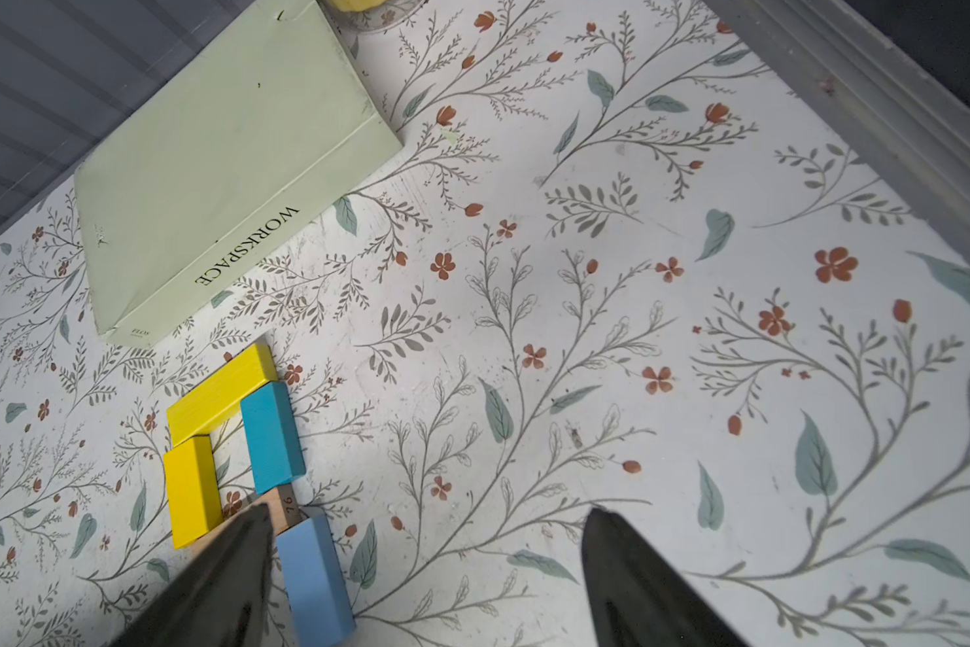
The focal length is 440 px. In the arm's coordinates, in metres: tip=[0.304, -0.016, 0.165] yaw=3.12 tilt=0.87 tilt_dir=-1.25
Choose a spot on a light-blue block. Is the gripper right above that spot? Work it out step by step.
Light-blue block: pixel (305, 544)
Going straight down, the gripper lands at: (543, 487)
Gap right in the picture: about -0.138 m
Gap up in the picture: about -0.033 m
Picture right, in the arm's axes = (cos(yaw), sin(yaw)) = (cos(3.12), sin(3.12)) = (-1.000, 0.022)
Picture up, in the arm's axes = (-sin(yaw), cos(yaw)) = (-0.022, -1.000)
Move = gap right * picture right + gap up * picture up = -0.138 * (-1.000, 0.022) + (-0.033) * (-0.022, -1.000) = (0.139, 0.030) m
New position = tip + move = (0.304, -0.016) + (0.139, 0.030) = (0.443, 0.014) m
Distance to move = sqrt(0.139^2 + 0.030^2) = 0.142 m
Lined up (within 0.02 m)? 0.142 >= 0.02, so no
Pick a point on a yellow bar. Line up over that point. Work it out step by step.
Yellow bar: pixel (196, 416)
Going straight down, the gripper lands at: (543, 487)
Gap right in the picture: about -0.241 m
Gap up in the picture: about 0.036 m
Picture right, in the arm's axes = (cos(yaw), sin(yaw)) = (cos(3.12), sin(3.12)) = (-1.000, 0.022)
Picture up, in the arm's axes = (-sin(yaw), cos(yaw)) = (-0.022, -1.000)
Move = gap right * picture right + gap up * picture up = -0.241 * (-1.000, 0.022) + 0.036 * (-0.022, -1.000) = (0.240, -0.041) m
New position = tip + move = (0.304, -0.016) + (0.240, -0.041) = (0.544, -0.057) m
Distance to move = sqrt(0.240^2 + (-0.041)^2) = 0.243 m
Lined up before moving (within 0.02 m)? 0.243 >= 0.02, so no
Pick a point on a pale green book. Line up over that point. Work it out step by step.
Pale green book: pixel (261, 133)
Going straight down, the gripper lands at: (543, 487)
Gap right in the picture: about -0.183 m
Gap up in the picture: about 0.223 m
Picture right, in the arm's axes = (cos(yaw), sin(yaw)) = (cos(3.12), sin(3.12)) = (-1.000, 0.022)
Picture up, in the arm's axes = (-sin(yaw), cos(yaw)) = (-0.022, -1.000)
Move = gap right * picture right + gap up * picture up = -0.183 * (-1.000, 0.022) + 0.223 * (-0.022, -1.000) = (0.178, -0.227) m
New position = tip + move = (0.304, -0.016) + (0.178, -0.227) = (0.482, -0.243) m
Distance to move = sqrt(0.178^2 + (-0.227)^2) = 0.288 m
Lined up before moving (within 0.02 m)? 0.288 >= 0.02, so no
